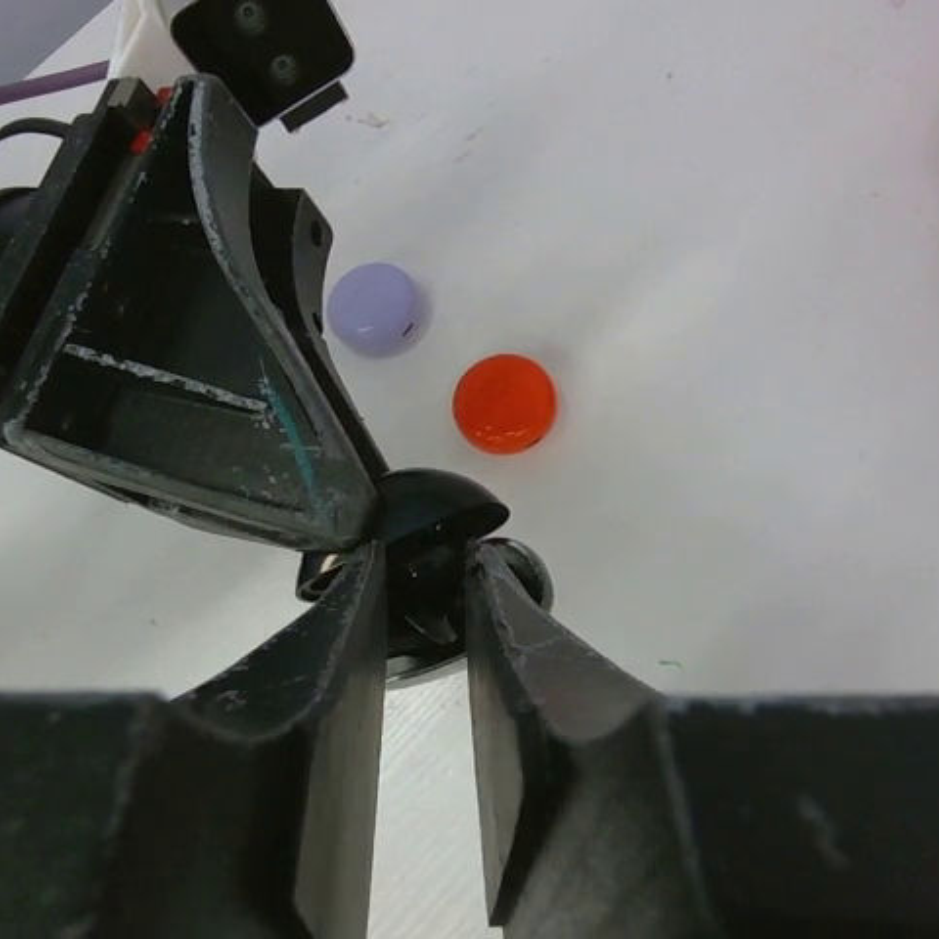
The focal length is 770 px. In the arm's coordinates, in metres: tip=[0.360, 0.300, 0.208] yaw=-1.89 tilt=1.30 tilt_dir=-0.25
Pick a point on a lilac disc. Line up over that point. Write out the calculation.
Lilac disc: at (372, 304)
Where the gripper would land: (533, 685)
Gap right in the picture ≈ -0.071 m
Gap up in the picture ≈ 0.190 m
Picture right, in the arm's axes = (cos(yaw), sin(yaw)) = (cos(-1.89), sin(-1.89)) = (-0.314, -0.949)
Picture up, in the arm's axes = (-sin(yaw), cos(yaw)) = (0.949, -0.314)
Move = gap right × picture right + gap up × picture up = -0.071 × (-0.314, -0.949) + 0.190 × (0.949, -0.314) = (0.203, 0.008) m
Goal = tip + move = (0.360, 0.300) + (0.203, 0.008) = (0.563, 0.308) m
Distance to move = √(0.203² + 0.008²) = 0.203 m
Lined up to begin with (within 0.02 m)? 0.203 ≥ 0.02, so no
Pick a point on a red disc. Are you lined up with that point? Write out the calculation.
Red disc: at (503, 396)
Where the gripper would land: (533, 685)
Gap right in the picture ≈ -0.005 m
Gap up in the picture ≈ 0.128 m
Picture right, in the arm's axes = (cos(yaw), sin(yaw)) = (cos(-1.89), sin(-1.89)) = (-0.314, -0.949)
Picture up, in the arm's axes = (-sin(yaw), cos(yaw)) = (0.949, -0.314)
Move = gap right × picture right + gap up × picture up = -0.005 × (-0.314, -0.949) + 0.128 × (0.949, -0.314) = (0.123, -0.035) m
Goal = tip + move = (0.360, 0.300) + (0.123, -0.035) = (0.483, 0.265) m
Distance to move = √(0.123² + (-0.035)²) = 0.128 m
Lined up (within 0.02 m)? 0.128 ≥ 0.02, so no
